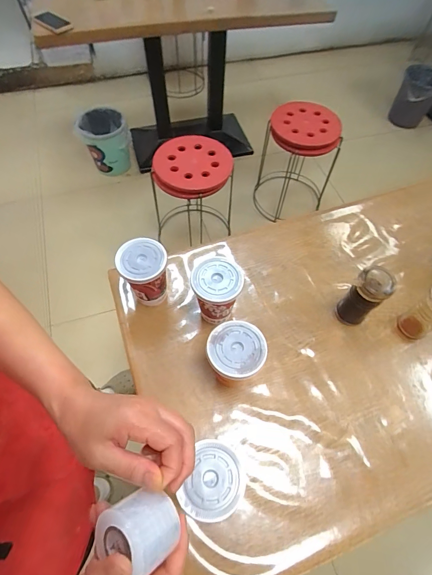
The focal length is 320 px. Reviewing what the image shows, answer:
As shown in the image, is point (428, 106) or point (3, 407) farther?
point (428, 106)

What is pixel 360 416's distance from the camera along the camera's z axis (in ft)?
1.806

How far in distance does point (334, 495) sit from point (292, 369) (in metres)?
0.199

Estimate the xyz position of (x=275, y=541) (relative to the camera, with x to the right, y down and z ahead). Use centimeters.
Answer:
(8.5, 36.5, 46.4)

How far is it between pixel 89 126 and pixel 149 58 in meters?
0.479

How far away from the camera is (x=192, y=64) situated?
2.256 meters

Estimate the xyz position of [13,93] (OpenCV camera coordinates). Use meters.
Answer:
(-1.304, -1.251, 2.099)

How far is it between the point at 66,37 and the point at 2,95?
1.233m

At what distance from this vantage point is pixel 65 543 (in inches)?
20.58

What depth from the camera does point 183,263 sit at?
69.6 cm

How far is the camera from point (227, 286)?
0.532 meters

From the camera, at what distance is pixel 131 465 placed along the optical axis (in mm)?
267

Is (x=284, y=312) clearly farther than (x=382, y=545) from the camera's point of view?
No

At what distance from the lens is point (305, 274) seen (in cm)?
69.7

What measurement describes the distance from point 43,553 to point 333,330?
23.16 inches

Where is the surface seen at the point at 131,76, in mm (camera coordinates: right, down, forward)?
(-569, -1425, 2198)

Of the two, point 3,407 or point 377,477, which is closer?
point 3,407

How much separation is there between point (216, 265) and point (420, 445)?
0.449 meters

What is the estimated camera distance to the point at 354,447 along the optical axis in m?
0.528

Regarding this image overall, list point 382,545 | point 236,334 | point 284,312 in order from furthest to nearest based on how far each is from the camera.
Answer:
point 382,545, point 284,312, point 236,334

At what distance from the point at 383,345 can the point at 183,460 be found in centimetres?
49.1

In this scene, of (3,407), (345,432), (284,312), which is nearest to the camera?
(3,407)

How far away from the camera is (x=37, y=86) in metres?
2.142
